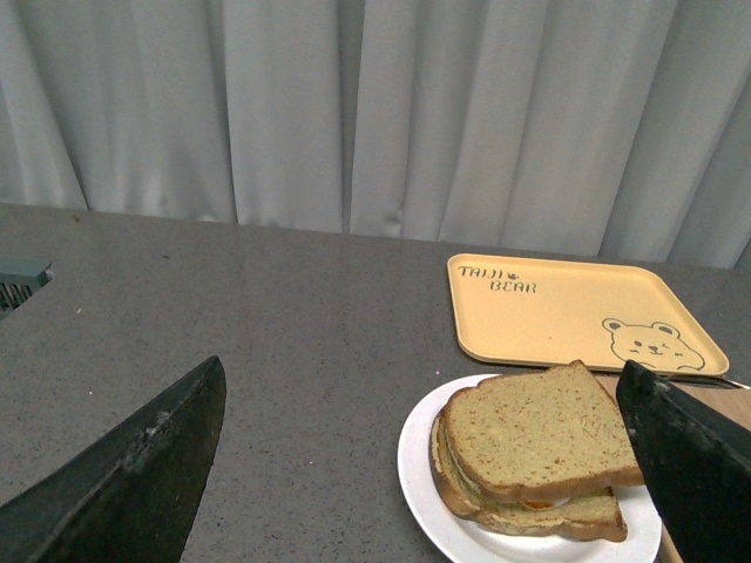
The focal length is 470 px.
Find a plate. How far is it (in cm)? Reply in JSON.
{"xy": [460, 538], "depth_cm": 32.5}
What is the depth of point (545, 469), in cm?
32.7
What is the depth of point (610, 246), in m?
0.761
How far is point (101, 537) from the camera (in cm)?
6.1
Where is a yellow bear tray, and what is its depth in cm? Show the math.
Location: (525, 311)
Edge pixels: (453, 306), (698, 324)
Size in the image = √((698 − 453)² + (324 − 306)²) = 246 px
Physical size ≈ 31.2 cm
Distance from the camera = focal length × physical size / size in the image = 470 × 31.2 / 246 = 59.6 cm
